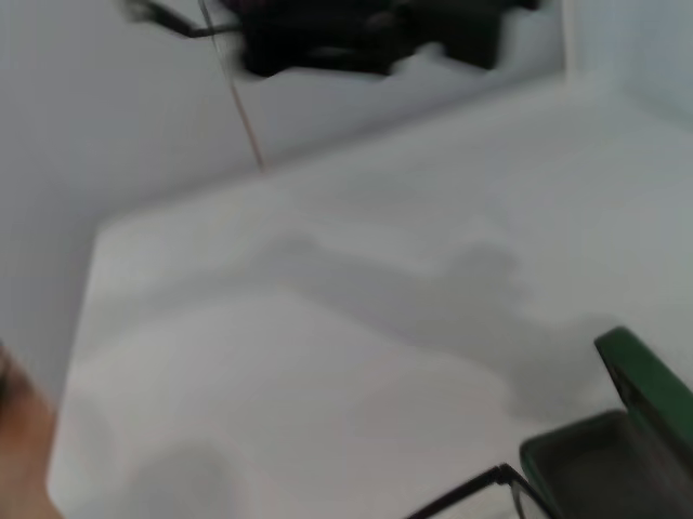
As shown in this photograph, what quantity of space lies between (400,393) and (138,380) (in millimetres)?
214

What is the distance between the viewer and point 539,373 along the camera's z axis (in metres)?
0.431

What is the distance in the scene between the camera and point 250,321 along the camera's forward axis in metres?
0.546

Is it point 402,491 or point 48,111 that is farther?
point 48,111

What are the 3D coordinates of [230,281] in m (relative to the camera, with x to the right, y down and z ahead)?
(-0.114, 0.019, 0.604)

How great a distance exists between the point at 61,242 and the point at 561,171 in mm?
588

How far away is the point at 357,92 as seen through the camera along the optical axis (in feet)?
2.614

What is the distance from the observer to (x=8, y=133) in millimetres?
731

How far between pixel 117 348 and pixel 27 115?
0.330m

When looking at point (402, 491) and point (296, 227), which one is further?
point (296, 227)

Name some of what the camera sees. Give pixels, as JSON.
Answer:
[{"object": "glasses", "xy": [465, 495]}]

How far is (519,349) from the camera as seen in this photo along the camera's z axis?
0.452 metres

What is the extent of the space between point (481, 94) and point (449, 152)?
14.5cm

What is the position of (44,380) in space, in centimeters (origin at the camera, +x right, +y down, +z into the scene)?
(-39.4, 15.2, 84.5)

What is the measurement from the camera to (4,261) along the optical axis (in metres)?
0.786

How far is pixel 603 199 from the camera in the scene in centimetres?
59.3

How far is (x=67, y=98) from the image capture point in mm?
726

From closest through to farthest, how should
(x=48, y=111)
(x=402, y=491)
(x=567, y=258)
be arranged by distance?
1. (x=402, y=491)
2. (x=567, y=258)
3. (x=48, y=111)
